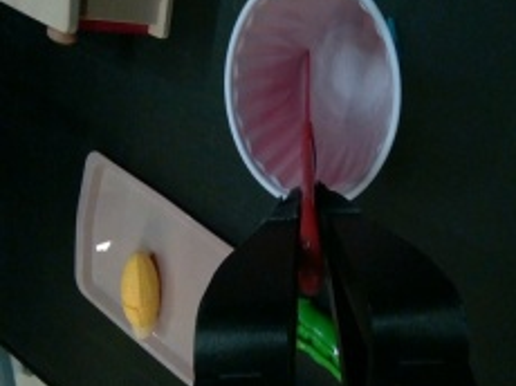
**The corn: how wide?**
3.6 centimetres

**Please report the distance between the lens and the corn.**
36.3 centimetres

